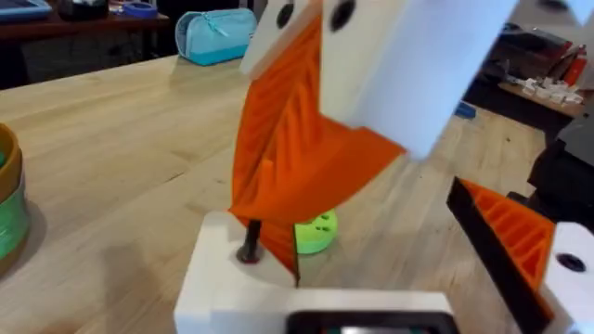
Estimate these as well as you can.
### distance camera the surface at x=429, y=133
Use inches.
4.3 in

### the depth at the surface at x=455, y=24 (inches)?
3.9 in

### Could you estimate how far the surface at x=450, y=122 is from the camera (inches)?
29.9 in

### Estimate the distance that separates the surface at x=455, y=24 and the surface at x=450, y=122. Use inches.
28.8 in

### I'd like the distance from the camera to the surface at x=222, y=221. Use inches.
5.6 in

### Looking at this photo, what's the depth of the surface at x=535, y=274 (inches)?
3.6 in

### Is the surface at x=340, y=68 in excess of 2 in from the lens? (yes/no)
yes

